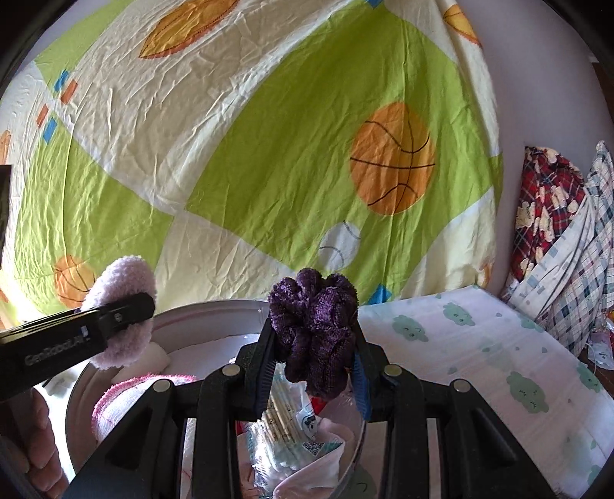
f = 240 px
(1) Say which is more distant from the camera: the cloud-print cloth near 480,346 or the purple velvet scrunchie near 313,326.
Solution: cloud-print cloth
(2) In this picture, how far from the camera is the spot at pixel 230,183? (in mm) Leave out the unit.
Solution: 275
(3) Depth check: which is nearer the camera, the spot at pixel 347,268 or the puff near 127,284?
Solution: puff near 127,284
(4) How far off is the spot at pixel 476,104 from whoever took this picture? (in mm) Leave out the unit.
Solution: 245
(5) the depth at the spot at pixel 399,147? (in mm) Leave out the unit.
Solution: 282
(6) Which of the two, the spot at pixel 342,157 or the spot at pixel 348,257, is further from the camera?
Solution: spot at pixel 348,257
